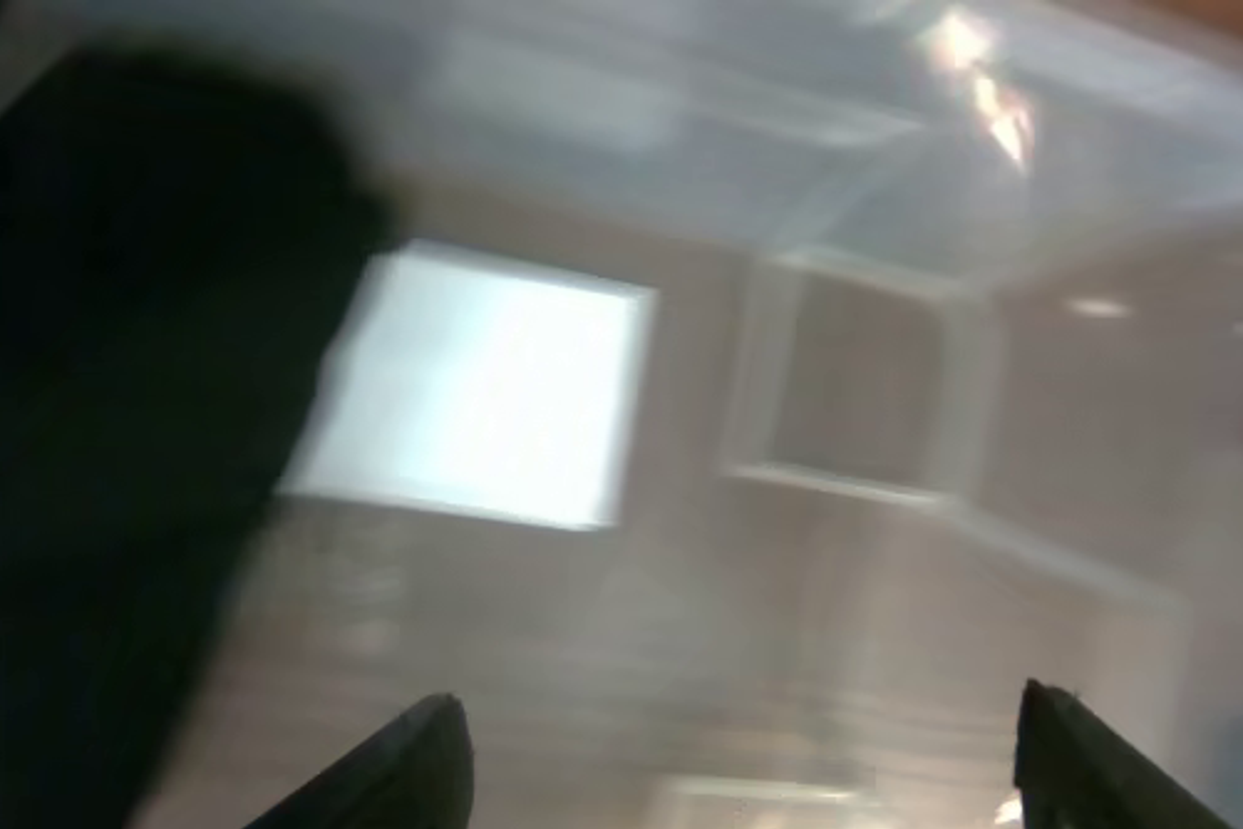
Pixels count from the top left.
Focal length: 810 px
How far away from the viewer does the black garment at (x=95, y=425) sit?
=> 21.8 centimeters
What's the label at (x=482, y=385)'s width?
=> 8.9 centimeters
